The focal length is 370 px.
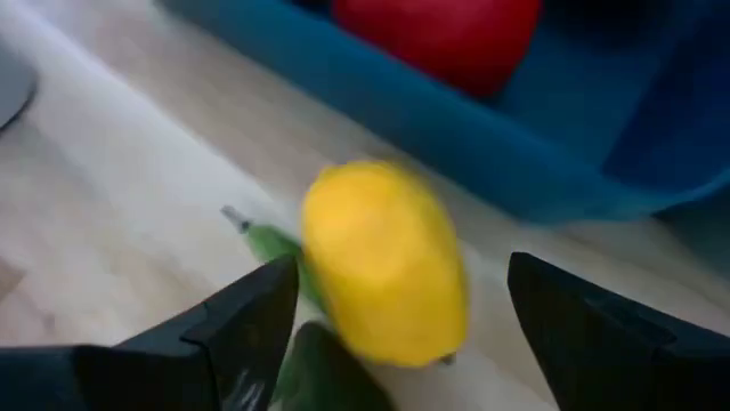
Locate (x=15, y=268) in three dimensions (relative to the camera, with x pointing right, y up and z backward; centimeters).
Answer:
(-15.8, -2.6, -16.3)

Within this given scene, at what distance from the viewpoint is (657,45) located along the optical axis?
0.148m

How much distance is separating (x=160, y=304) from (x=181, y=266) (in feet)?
0.056

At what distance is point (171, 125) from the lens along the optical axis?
17.1 centimetres

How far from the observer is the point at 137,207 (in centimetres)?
16.3

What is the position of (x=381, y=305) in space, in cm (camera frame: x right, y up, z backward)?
(0.3, -2.4, -9.3)

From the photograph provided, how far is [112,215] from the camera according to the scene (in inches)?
6.42

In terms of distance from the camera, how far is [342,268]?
95 mm

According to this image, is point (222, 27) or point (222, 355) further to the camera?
point (222, 27)

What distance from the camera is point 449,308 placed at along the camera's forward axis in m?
0.095

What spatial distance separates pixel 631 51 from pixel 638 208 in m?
0.103

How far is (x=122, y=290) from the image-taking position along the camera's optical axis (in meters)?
0.154

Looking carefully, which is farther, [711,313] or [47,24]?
[47,24]

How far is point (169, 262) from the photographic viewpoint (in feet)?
0.506

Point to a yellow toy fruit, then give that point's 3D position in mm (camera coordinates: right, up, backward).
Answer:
(382,263), at (3, -13, -93)

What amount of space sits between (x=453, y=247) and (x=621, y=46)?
0.399ft

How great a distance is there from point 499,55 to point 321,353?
114 millimetres

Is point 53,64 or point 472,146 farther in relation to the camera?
point 53,64
